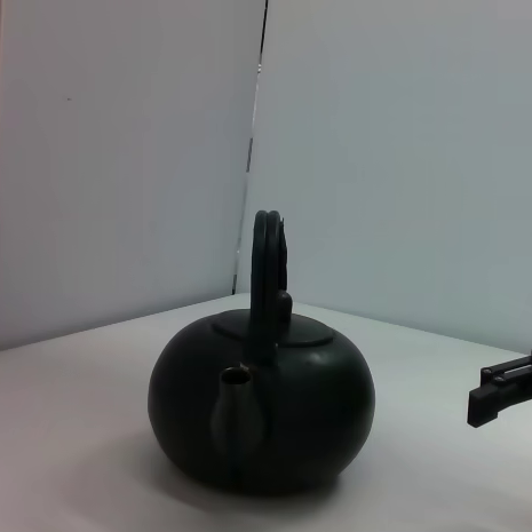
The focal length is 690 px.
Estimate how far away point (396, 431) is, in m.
0.513
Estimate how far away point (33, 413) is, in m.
0.463
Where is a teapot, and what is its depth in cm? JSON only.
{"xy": [261, 394], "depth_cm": 35.6}
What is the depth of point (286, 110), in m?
0.870
